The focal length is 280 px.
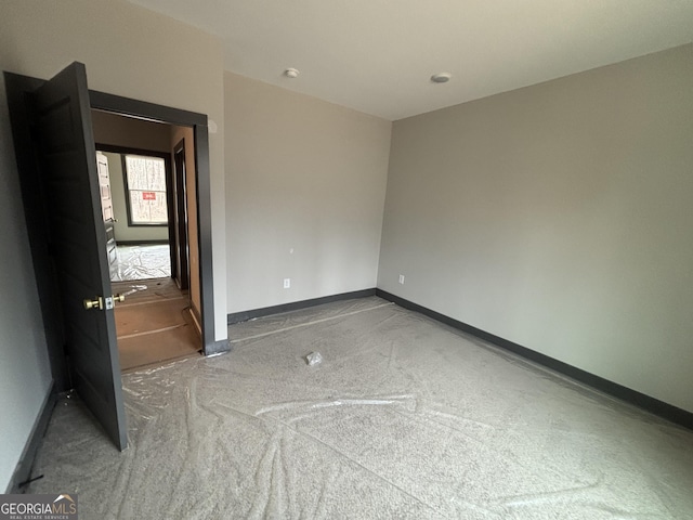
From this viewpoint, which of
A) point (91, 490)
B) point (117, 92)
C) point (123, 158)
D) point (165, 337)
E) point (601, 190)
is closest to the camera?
point (91, 490)

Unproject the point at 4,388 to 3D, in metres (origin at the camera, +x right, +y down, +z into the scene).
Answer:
(-1.58, 0.59, 1.30)

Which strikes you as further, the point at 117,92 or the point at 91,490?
the point at 117,92

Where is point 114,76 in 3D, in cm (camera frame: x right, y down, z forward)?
(-152, -120, 183)

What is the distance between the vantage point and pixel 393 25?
1.90 m

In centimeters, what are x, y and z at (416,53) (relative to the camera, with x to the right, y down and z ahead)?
(55, -164, 223)

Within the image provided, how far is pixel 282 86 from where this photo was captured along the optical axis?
10.00 feet

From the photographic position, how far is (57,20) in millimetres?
1637

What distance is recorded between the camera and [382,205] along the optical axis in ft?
14.1

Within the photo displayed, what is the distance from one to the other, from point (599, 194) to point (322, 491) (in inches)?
117

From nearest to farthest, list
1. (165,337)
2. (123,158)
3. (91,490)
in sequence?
(91,490)
(165,337)
(123,158)

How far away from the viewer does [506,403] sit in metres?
2.21

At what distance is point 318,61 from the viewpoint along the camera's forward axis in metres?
2.44

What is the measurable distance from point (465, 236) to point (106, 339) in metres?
3.32

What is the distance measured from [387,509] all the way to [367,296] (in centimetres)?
323

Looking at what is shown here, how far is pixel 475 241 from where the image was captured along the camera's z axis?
323 cm

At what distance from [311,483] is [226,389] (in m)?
1.02

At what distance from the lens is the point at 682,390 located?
2086 millimetres

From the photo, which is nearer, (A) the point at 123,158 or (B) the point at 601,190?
(B) the point at 601,190

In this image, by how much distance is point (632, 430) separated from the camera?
201 cm

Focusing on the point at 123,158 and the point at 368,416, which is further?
the point at 123,158

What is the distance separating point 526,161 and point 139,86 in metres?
3.31

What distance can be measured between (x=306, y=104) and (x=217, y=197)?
1681 mm
